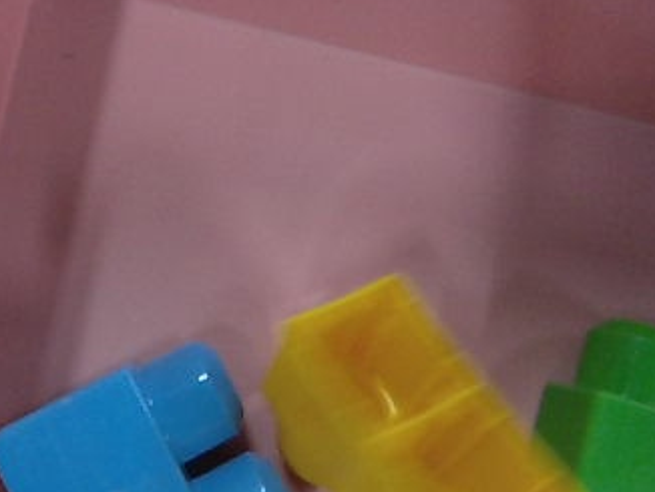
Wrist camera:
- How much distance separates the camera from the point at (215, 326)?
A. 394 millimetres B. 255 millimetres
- B. 255 millimetres
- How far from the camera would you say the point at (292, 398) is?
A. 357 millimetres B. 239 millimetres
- B. 239 millimetres
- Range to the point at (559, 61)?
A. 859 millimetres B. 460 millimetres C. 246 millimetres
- C. 246 millimetres
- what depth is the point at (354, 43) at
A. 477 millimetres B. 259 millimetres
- B. 259 millimetres
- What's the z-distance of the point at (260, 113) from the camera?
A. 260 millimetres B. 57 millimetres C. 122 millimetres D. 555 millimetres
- A. 260 millimetres
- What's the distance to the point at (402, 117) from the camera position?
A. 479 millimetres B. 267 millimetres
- B. 267 millimetres
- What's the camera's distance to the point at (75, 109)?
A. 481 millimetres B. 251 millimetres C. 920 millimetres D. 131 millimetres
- B. 251 millimetres
